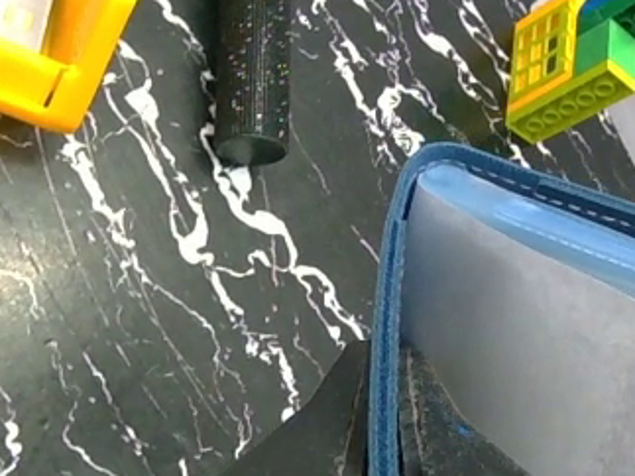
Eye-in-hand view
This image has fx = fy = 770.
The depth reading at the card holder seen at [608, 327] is 132 mm.
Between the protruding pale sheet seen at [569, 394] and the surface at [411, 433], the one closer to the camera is the surface at [411, 433].
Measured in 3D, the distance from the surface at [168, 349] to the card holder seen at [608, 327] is 270 mm.
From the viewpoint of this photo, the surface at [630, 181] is 665 mm away.
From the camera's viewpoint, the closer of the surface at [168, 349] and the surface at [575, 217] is the surface at [575, 217].
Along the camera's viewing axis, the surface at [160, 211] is 391 mm out.
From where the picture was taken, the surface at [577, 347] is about 136 mm away.
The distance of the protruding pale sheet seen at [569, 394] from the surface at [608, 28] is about 447 mm.
